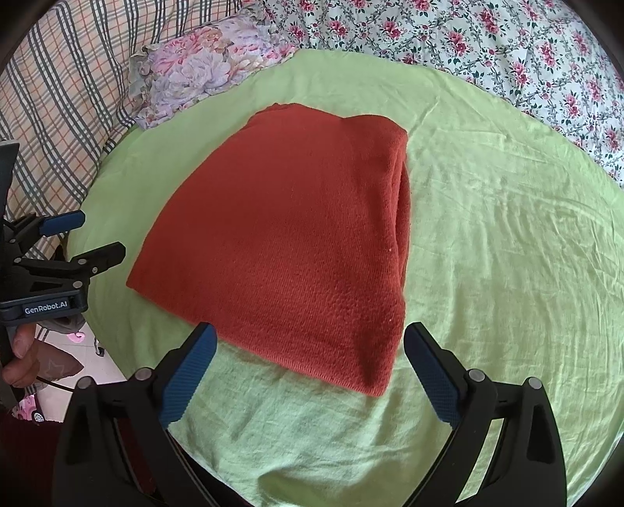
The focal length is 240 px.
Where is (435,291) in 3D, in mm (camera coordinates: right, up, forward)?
(106, -29, 182)

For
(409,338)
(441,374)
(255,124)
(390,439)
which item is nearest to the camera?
(441,374)

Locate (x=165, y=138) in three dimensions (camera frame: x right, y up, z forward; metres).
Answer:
(-0.278, 0.228, 0.356)

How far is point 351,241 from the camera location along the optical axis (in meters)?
0.170

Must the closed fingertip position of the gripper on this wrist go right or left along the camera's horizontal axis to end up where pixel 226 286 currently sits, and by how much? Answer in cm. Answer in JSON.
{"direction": "left", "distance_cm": 6.1}

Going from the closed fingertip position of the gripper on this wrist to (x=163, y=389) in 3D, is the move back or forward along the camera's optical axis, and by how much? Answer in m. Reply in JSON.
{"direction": "back", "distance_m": 0.071}

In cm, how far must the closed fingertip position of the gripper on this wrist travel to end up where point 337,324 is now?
2.6

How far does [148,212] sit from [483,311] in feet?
1.262

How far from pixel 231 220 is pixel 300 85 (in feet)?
1.215

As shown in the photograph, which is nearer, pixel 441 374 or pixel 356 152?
pixel 441 374

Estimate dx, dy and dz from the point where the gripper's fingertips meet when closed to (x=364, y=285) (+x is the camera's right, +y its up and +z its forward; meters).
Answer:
(0.034, 0.018, 0.022)

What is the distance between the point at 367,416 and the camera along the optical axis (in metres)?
0.136

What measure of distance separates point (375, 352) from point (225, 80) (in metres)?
0.633

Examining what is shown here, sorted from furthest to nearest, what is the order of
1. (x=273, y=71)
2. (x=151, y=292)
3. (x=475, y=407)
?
(x=273, y=71)
(x=151, y=292)
(x=475, y=407)

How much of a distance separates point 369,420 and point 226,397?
0.106 m

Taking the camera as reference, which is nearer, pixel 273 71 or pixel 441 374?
pixel 441 374

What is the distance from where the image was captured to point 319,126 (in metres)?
0.249

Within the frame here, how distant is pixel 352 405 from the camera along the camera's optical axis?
0.142 metres

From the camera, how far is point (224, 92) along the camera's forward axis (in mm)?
432

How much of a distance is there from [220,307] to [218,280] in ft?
0.066

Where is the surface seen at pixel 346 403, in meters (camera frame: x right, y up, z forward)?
(0.026, -0.102, 0.142)

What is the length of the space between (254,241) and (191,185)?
0.107 metres

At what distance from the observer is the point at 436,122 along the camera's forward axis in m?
0.297

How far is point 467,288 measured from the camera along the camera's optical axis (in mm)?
178

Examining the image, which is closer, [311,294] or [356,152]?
[311,294]

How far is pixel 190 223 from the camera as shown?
0.636 ft

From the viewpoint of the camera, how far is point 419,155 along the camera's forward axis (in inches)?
10.43
